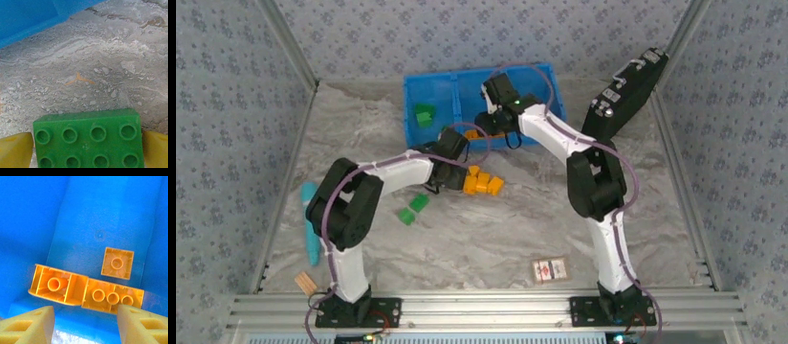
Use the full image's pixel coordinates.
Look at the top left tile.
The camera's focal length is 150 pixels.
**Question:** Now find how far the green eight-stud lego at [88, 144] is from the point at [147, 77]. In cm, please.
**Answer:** ~5.7cm

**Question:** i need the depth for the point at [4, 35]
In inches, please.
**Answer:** ~3.2in

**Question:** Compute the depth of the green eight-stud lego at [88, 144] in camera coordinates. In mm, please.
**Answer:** ~83mm

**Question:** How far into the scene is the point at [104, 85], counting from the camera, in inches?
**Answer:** ~4.0in

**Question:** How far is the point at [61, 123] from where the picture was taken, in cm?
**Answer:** ~8.5cm

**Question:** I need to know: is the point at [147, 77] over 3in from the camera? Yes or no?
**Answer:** Yes

